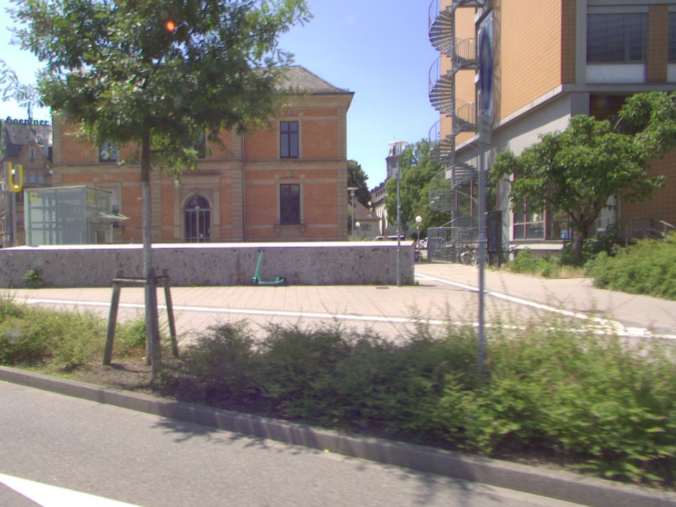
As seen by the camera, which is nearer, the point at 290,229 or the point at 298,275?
the point at 298,275

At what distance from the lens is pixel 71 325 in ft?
23.9

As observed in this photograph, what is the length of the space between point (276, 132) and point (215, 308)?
6.80 m

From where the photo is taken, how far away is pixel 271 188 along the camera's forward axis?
3446 centimetres

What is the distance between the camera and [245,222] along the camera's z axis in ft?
113

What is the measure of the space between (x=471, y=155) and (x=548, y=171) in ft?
47.7

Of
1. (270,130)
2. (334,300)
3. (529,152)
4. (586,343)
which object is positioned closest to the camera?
(586,343)

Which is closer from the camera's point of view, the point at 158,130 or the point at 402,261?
the point at 158,130

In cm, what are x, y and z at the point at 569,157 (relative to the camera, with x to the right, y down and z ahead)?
(842, -340, 2027)

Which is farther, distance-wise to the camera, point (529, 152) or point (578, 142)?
point (529, 152)

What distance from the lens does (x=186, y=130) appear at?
18.8 feet

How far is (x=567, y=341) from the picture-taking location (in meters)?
4.40

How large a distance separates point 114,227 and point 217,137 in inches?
1191

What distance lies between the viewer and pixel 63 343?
22.5 ft

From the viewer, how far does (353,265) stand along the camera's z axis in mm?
16365

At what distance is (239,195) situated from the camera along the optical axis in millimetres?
33481

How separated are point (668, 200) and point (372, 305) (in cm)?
1765

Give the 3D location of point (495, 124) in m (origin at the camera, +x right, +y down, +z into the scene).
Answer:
(1.22, -0.98, 4.27)

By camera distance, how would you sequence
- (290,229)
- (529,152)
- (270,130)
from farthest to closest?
(290,229)
(529,152)
(270,130)

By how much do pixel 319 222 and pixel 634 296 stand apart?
74.5ft

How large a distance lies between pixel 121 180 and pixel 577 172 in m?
27.0

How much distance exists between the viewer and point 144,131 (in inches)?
224

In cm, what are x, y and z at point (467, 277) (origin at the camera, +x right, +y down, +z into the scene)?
(497, 91, 2091)
